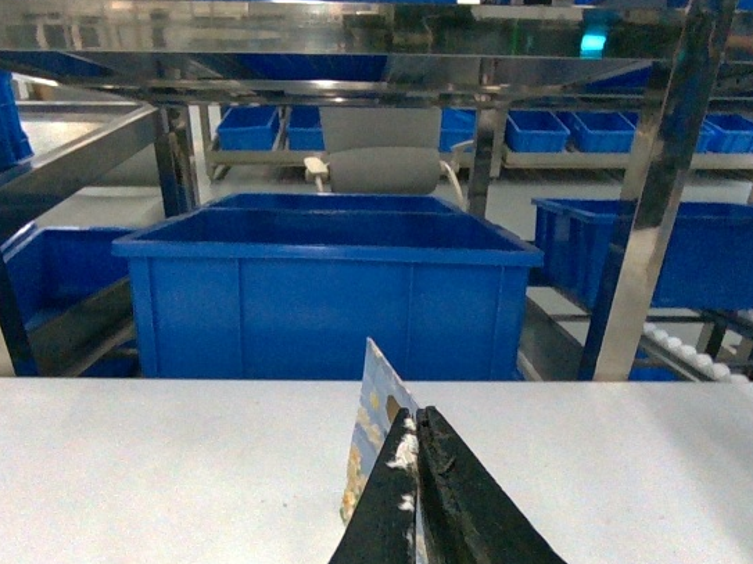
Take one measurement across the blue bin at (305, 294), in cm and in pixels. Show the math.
Real size: about 43.4 cm
Edges: (133, 292), (525, 297)
Size in pixels = sqrt((525 - 133)^2 + (297 - 292)^2) = 392 px
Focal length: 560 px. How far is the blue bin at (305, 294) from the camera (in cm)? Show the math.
Depth = focal length * real size / size in pixels = 560 * 43.4 / 392 = 62.0 cm
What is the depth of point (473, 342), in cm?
63.7
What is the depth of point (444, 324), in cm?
62.9
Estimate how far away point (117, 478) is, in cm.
45.4
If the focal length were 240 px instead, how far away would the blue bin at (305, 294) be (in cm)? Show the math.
Depth = focal length * real size / size in pixels = 240 * 43.4 / 392 = 26.6 cm
